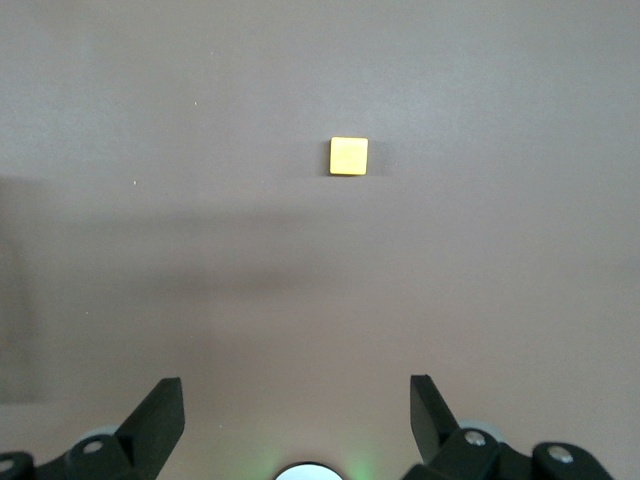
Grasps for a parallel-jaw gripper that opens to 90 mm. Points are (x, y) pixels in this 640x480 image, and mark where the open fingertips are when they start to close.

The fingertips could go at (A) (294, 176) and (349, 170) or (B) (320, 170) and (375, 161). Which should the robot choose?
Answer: B

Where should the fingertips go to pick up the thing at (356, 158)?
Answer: [[323, 155], [371, 156]]

